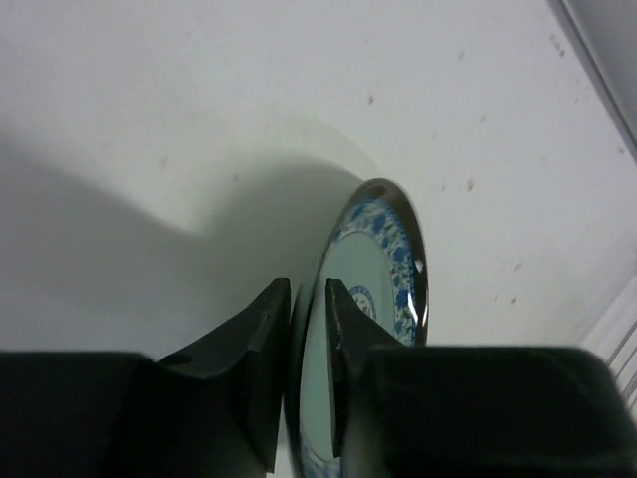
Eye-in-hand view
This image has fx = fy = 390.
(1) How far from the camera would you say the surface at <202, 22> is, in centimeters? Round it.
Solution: 15cm
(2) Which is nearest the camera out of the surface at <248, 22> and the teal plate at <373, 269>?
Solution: the surface at <248, 22>
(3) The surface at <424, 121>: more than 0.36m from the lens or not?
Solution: no
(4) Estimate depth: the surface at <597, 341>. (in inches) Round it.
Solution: 15in
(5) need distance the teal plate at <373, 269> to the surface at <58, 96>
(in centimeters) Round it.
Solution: 15cm
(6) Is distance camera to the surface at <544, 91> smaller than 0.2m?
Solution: no
